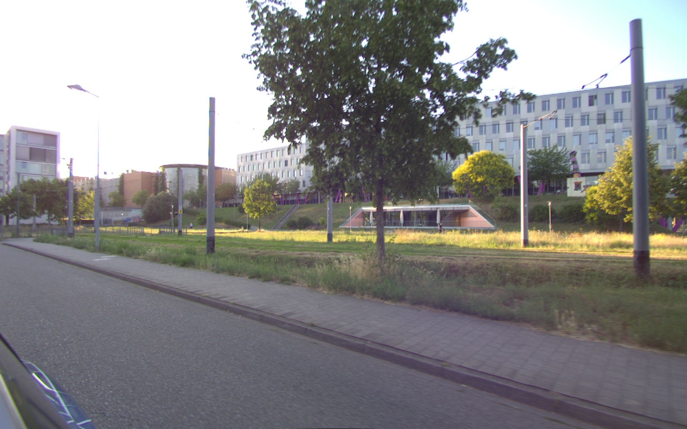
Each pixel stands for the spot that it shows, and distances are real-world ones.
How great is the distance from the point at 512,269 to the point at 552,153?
207 feet

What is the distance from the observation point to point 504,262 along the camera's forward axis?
10385 mm

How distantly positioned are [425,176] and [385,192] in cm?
304

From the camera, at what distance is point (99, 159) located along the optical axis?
55.4 feet

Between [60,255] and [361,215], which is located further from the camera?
[361,215]

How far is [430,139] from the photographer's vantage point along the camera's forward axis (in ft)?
21.6

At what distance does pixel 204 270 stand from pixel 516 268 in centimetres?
887

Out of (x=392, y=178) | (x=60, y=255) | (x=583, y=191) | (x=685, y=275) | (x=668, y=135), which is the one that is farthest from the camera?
(x=668, y=135)

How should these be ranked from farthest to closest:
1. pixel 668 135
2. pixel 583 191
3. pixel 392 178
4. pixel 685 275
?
pixel 668 135
pixel 583 191
pixel 685 275
pixel 392 178

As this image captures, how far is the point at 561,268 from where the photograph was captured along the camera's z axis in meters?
9.71

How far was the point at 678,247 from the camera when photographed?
70.0ft

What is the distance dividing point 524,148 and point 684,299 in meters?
13.3

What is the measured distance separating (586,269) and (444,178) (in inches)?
215

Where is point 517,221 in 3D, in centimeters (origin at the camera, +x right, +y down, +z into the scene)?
(2728, 129, 5443)

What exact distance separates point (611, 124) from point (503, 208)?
3422 cm

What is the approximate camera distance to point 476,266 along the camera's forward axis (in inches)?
403

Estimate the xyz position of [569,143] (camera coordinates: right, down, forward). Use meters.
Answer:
(46.52, -13.75, 71.85)

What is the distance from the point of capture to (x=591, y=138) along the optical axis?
7092cm

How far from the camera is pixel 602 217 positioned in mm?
49467

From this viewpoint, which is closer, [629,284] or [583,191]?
[629,284]

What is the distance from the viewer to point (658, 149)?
31278 mm

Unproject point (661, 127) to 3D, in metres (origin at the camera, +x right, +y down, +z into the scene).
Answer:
(59.96, -15.52, 66.33)

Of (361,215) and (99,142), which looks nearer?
(99,142)
